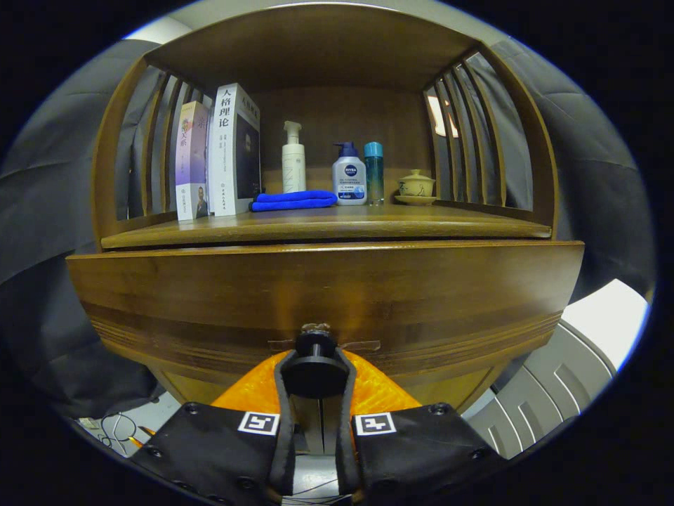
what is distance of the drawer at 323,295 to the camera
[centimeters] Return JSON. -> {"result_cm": 14.4}
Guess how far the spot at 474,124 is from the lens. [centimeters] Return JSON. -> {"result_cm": 27.8}
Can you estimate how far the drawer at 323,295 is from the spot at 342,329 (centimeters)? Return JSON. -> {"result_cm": 3.4}
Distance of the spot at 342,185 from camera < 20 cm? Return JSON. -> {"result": false}
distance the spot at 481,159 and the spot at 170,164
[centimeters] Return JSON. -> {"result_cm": 52.1}
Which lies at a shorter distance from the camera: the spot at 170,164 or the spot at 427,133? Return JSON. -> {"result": "spot at 170,164"}
